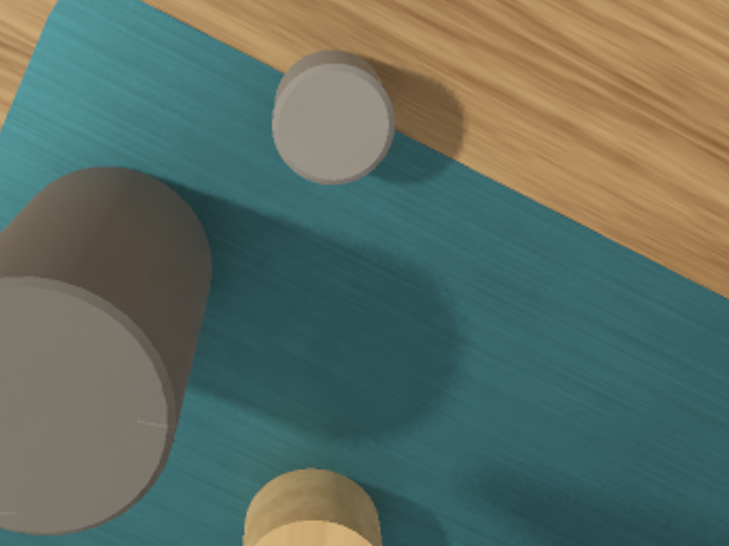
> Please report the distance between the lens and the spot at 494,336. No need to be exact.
27 cm
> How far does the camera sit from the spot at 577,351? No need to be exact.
27 cm
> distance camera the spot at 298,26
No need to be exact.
24 cm
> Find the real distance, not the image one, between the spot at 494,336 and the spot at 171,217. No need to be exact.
9 cm
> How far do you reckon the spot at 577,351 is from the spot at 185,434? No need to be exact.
10 cm
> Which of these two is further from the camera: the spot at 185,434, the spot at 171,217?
the spot at 185,434
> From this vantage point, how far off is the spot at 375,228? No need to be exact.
26 cm
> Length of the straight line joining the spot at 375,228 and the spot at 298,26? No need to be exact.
5 cm
